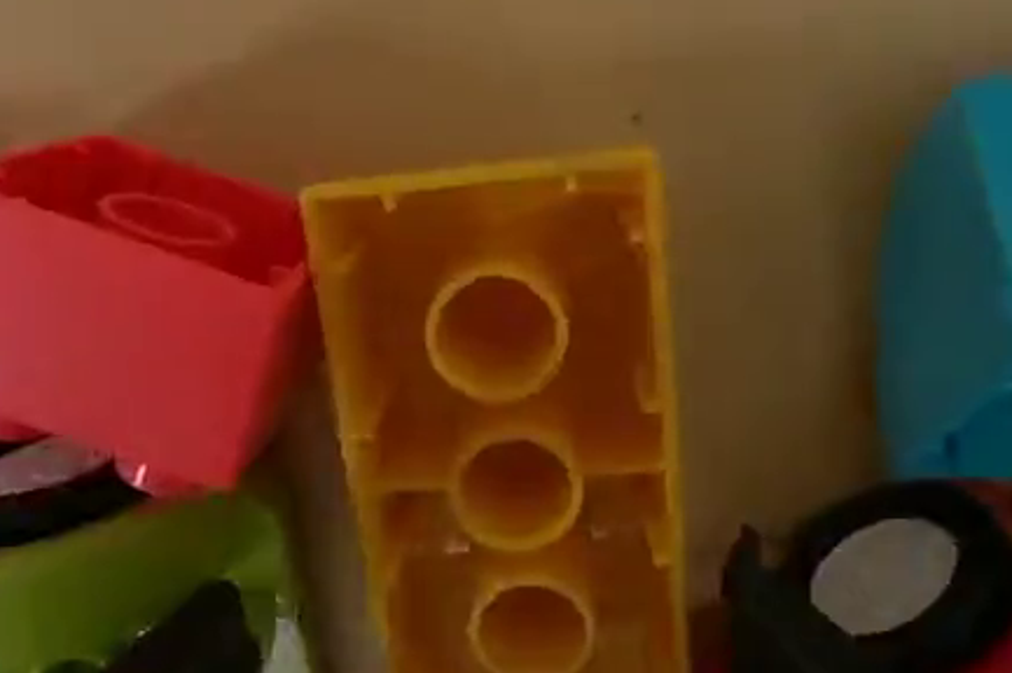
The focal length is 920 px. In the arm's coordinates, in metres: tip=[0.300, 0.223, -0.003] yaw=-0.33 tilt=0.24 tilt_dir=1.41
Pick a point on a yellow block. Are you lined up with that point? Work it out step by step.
Yellow block: at (524, 470)
Where the gripper would land: (489, 625)
Gap right in the image: about 0.003 m
Gap up in the image: about 0.016 m
Image right, in the arm's axes = (cos(yaw), sin(yaw)) = (cos(-0.33), sin(-0.33)) = (0.946, -0.324)
Image up, in the arm's axes = (-sin(yaw), cos(yaw)) = (0.324, 0.946)
Move = gap right * image right + gap up * image up = 0.003 * (0.946, -0.324) + 0.016 * (0.324, 0.946) = (0.008, 0.014) m
Target = tip + move = (0.300, 0.223) + (0.008, 0.014) = (0.308, 0.237) m
Distance to move = sqrt(0.008^2 + 0.014^2) = 0.016 m
Lined up (within 0.02 m)? 0.016 < 0.02, so yes
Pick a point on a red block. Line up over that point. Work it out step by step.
Red block: at (106, 309)
Where the gripper would land: (489, 625)
Gap right in the image: about -0.033 m
Gap up in the image: about 0.036 m
Image right, in the arm's axes = (cos(yaw), sin(yaw)) = (cos(-0.33), sin(-0.33)) = (0.946, -0.324)
Image up, in the arm's axes = (-sin(yaw), cos(yaw)) = (0.324, 0.946)
Move = gap right * image right + gap up * image up = -0.033 * (0.946, -0.324) + 0.036 * (0.324, 0.946) = (-0.020, 0.045) m
Target = tip + move = (0.300, 0.223) + (-0.020, 0.045) = (0.280, 0.268) m
Distance to move = sqrt((-0.020)^2 + 0.045^2) = 0.049 m
Lined up already (within 0.02 m)? 0.049 >= 0.02, so no
